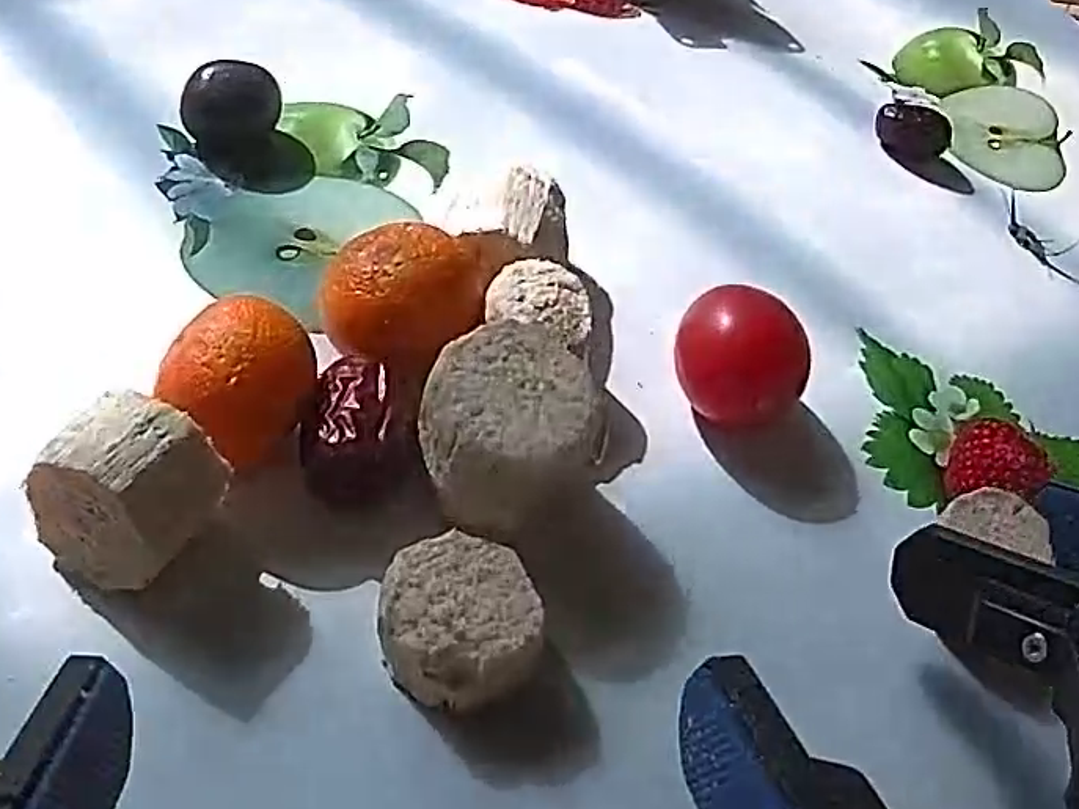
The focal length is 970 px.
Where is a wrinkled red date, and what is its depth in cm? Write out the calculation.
Pixel: (352, 442)
Opposite edges: (342, 357), (360, 505)
Size in pixels = sqrt((360 - 342)^2 + (505 - 357)^2) = 149 px
Real size ≈ 2.7 cm
Depth = focal length * real size / size in pixels = 970 * 2.7 / 149 = 17.6 cm
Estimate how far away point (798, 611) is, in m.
0.17
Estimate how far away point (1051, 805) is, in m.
0.15
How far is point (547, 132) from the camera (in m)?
0.27
